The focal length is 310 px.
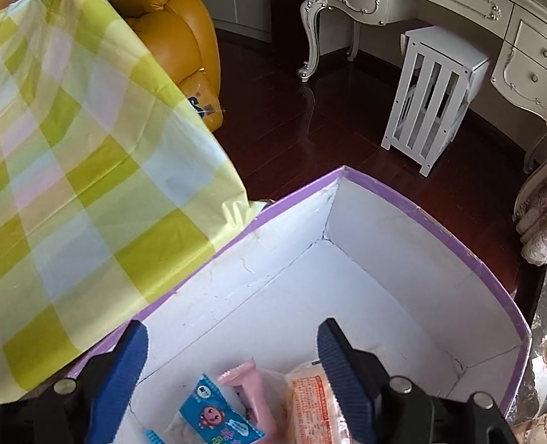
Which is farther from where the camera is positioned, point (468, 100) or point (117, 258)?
point (468, 100)

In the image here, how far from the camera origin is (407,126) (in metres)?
1.013

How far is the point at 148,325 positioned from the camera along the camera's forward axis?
20.3 cm

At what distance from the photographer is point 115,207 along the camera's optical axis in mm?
207

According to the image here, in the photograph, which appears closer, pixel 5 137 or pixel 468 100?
pixel 5 137

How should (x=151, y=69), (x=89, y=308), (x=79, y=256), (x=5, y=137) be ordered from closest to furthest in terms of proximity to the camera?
(x=89, y=308), (x=79, y=256), (x=151, y=69), (x=5, y=137)

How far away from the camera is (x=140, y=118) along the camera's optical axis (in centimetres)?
22.3

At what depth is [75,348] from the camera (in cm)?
15.1

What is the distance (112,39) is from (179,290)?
22.3cm

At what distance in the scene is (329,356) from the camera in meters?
0.101

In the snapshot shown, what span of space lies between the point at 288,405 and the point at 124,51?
328mm

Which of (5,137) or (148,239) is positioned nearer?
(148,239)

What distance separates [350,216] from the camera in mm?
307

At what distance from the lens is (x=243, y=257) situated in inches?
10.05

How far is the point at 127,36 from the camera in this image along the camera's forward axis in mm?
207

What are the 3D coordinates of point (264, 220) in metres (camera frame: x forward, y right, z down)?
(0.242, -0.007, -0.001)

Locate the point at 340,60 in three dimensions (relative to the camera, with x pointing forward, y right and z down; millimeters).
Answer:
(1573, 412, -936)

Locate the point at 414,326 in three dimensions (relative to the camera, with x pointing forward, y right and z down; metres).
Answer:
(0.299, 0.159, 0.110)

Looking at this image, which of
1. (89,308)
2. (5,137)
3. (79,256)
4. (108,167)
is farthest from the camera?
(5,137)

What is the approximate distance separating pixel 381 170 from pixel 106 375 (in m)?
1.150

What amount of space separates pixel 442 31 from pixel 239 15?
134.4 centimetres

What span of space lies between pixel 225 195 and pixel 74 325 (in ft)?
0.439
